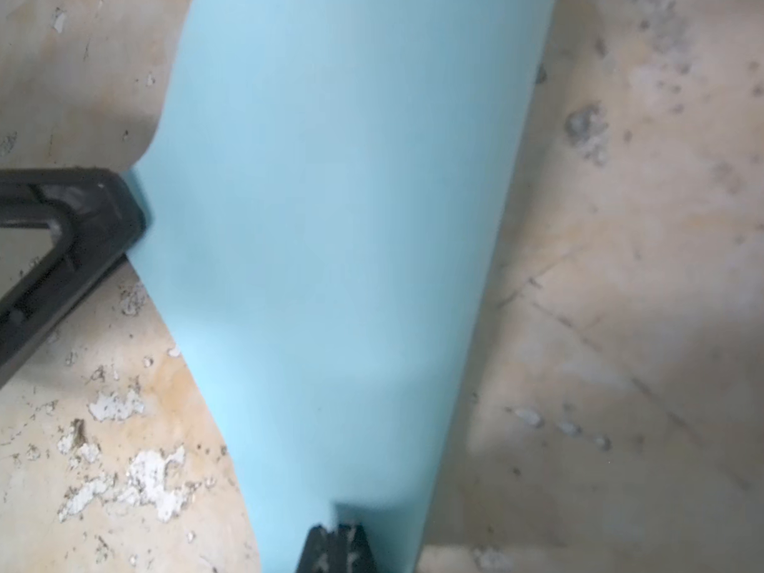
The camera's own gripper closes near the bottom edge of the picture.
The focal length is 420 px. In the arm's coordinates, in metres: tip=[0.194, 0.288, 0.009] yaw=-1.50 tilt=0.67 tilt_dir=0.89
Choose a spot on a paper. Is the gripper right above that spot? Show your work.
Paper: at (323, 236)
Where the gripper would land: (337, 537)
Gap right in the picture: about 0.002 m
Gap up in the picture: about 0.065 m
Picture right, in the arm's axes = (cos(yaw), sin(yaw)) = (cos(-1.50), sin(-1.50)) = (0.071, -0.997)
Picture up, in the arm's axes = (-sin(yaw), cos(yaw)) = (0.997, 0.071)
Move = gap right * picture right + gap up * picture up = 0.002 * (0.071, -0.997) + 0.065 * (0.997, 0.071) = (0.065, 0.003) m
Target = tip + move = (0.194, 0.288) + (0.065, 0.003) = (0.259, 0.291) m
Length of the move = sqrt(0.065^2 + 0.003^2) = 0.065 m
Lined up (within 0.02 m)? 0.065 >= 0.02, so no
